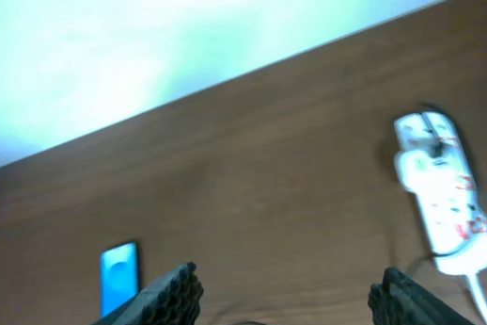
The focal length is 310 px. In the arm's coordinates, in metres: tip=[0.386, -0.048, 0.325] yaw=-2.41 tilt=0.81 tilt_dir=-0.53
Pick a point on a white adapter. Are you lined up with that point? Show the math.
White adapter: at (431, 163)
Going straight down, the gripper lands at: (368, 277)
Offset right in the image: about 0.085 m
Offset up in the image: about 0.128 m
Image right, in the arm's axes = (cos(yaw), sin(yaw)) = (cos(-2.41), sin(-2.41)) = (-0.744, -0.668)
Image up, in the arm's axes = (-sin(yaw), cos(yaw)) = (0.668, -0.744)
Move = offset right * image right + offset up * image up = 0.085 * (-0.744, -0.668) + 0.128 * (0.668, -0.744) = (0.022, -0.152) m
Target = tip + move = (0.386, -0.048) + (0.022, -0.152) = (0.408, -0.200) m
Length of the move = sqrt(0.022^2 + (-0.152)^2) = 0.154 m
Lined up (within 0.02 m)? 0.154 >= 0.02, so no
